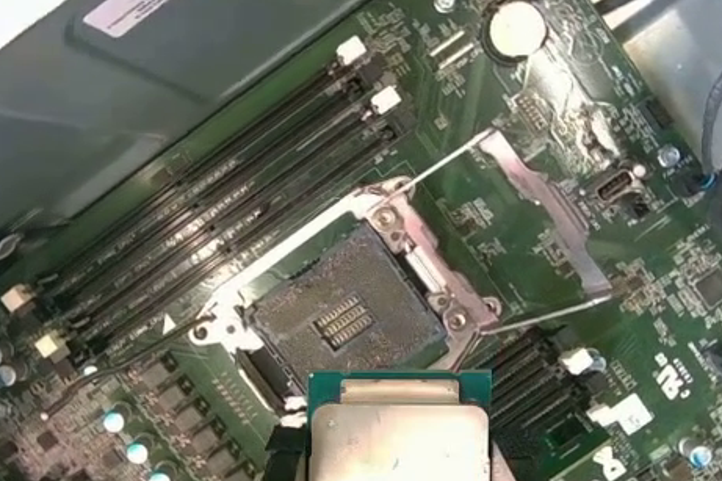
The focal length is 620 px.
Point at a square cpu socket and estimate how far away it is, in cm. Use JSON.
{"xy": [337, 318], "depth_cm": 23.5}
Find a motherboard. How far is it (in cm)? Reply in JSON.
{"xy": [678, 350], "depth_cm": 23.8}
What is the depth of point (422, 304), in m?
0.232
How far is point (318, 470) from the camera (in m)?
0.142
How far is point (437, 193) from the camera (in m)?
0.234
